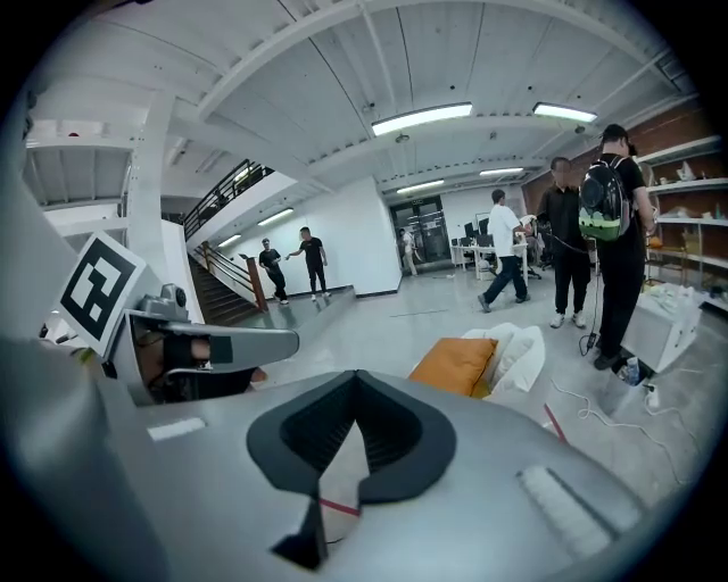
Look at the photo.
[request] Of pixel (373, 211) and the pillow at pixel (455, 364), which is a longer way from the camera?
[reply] Pixel (373, 211)
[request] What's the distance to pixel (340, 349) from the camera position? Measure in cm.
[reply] About 200.8 cm
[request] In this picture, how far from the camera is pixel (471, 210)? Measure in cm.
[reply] About 479.0 cm
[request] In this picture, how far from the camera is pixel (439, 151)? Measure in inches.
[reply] About 112.4 in
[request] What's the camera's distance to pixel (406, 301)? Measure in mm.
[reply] About 3221 mm
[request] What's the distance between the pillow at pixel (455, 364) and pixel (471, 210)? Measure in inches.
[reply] About 231.0 in
